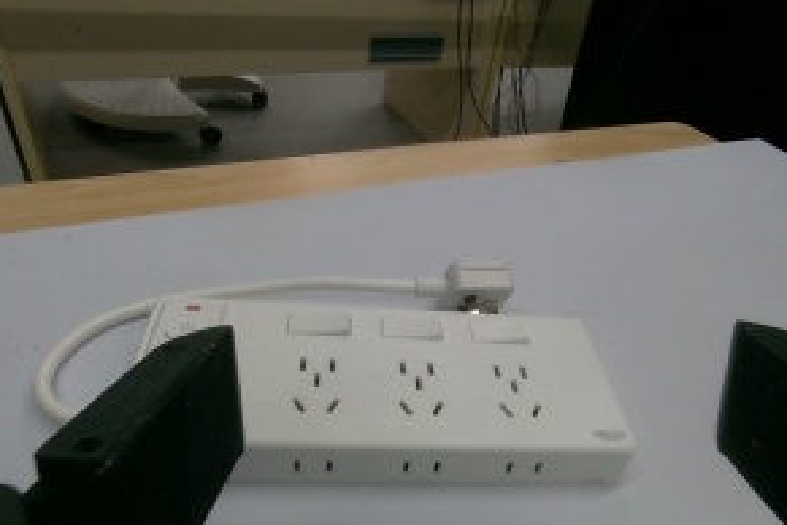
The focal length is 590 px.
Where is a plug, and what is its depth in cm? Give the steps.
Pixel: (474, 285)
Edges: (417, 288), (512, 288)
Apparent size = 512 − 417 = 95 px
True size ≈ 5.1 cm
Depth = focal length × true size / apparent size = 590 × 5.1 / 95 = 31.7 cm
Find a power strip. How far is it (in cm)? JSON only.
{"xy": [398, 396], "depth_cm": 25.1}
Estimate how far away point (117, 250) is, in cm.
33.8
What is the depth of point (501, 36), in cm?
163.2
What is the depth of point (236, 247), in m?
0.36
